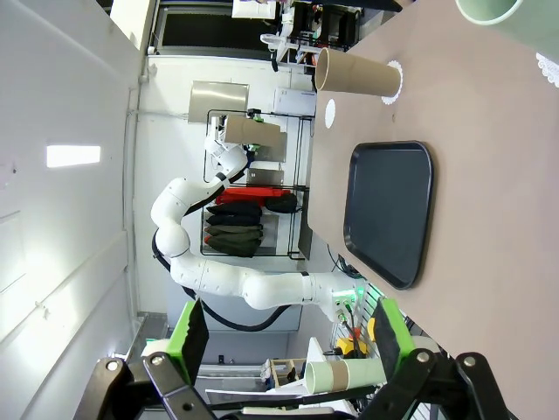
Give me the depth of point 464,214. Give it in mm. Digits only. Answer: 393
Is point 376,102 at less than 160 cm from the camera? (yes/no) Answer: Yes
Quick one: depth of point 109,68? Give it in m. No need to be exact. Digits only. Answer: 2.82
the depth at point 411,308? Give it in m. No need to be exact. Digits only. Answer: 0.51
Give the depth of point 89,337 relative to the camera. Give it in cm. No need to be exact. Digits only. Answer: 276
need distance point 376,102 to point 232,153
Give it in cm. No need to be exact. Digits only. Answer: 55
